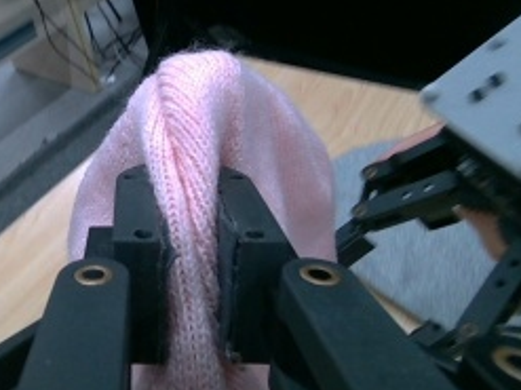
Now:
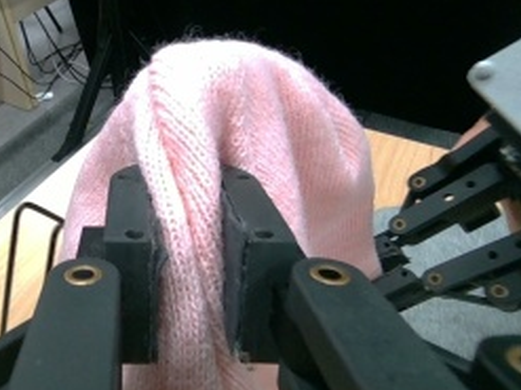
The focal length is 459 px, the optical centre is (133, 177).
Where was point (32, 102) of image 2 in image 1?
[97, 86]
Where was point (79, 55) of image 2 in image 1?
[138, 41]
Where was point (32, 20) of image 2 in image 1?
[95, 11]
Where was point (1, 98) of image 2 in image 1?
[68, 83]
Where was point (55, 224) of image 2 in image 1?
hidden
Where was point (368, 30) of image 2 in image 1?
[410, 3]
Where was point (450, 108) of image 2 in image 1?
hidden
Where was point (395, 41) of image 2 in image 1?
[438, 12]
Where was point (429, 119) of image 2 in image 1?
hidden
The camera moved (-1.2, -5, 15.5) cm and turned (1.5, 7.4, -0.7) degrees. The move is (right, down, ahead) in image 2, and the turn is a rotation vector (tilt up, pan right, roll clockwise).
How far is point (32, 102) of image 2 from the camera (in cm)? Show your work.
Match in image 1: (97, 86)
Lens distortion: small
Corrected for the turn = (97, 86) rotated by (-1.5, -7.4, 0.7) degrees = (38, 96)
Shift in x = 38 - 32 = 6 px, too small to triangulate
Depth by eye ≈ 169.3 cm
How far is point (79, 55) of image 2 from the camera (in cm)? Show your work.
Match in image 1: (138, 41)
Lens distortion: small
Corrected for the turn = (138, 41) rotated by (-1.5, -7.4, 0.7) degrees = (80, 53)
Shift in y = 53 - 55 = -2 px, too small to triangulate
Depth by eye ≈ 194.3 cm
